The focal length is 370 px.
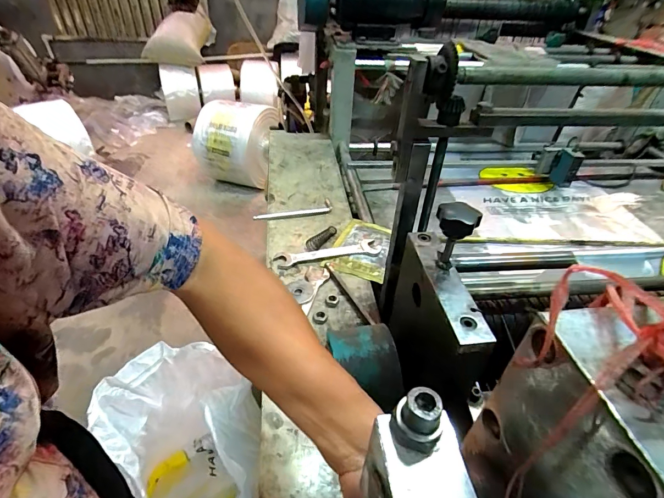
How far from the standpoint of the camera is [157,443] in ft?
2.648

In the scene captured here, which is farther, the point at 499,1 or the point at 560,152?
the point at 499,1

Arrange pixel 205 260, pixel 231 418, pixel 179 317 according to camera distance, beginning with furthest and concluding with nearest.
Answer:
1. pixel 179 317
2. pixel 231 418
3. pixel 205 260

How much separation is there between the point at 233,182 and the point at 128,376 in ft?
6.807

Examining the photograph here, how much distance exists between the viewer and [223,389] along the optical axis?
1.944 ft

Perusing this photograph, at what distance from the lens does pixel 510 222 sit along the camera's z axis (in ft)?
2.671

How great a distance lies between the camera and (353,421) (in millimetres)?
263

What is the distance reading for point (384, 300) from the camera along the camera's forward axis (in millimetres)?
519

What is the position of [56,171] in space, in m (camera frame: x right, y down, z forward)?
(-0.168, -0.047, 0.224)

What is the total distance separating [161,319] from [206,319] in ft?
4.918

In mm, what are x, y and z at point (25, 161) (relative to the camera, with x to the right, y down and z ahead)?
(-174, -49, 209)

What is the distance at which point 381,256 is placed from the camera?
2.047 ft

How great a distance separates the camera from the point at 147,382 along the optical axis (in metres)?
0.647

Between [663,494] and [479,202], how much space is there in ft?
2.746

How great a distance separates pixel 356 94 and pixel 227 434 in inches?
41.48

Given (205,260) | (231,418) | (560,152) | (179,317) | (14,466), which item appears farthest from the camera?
(179,317)

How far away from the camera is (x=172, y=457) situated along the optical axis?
885 mm

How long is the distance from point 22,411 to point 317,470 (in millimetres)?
261

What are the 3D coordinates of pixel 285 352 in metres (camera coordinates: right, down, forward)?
(-0.036, 0.079, 0.282)

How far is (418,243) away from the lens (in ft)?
1.251

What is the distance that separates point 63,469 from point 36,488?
0.136 feet

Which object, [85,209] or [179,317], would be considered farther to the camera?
[179,317]
